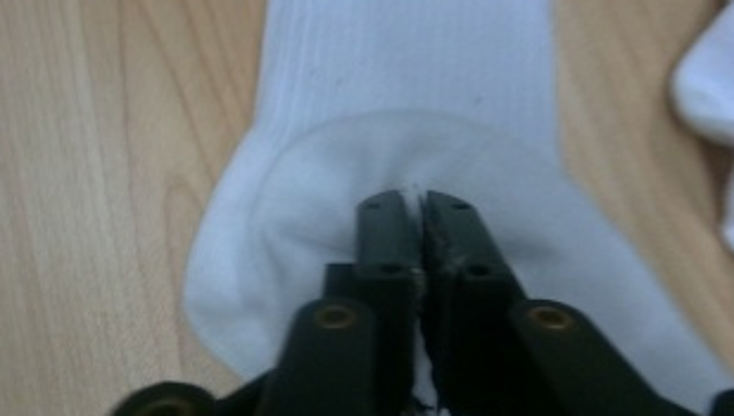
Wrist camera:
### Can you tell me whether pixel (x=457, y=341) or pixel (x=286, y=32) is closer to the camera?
Pixel (x=457, y=341) is closer to the camera.

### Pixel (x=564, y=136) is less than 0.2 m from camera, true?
yes

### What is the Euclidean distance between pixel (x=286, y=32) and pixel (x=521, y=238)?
It comes to 0.074 m.

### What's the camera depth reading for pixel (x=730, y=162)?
Roughly 0.133 m.

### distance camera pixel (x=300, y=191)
It's roughly 0.095 m from the lens.

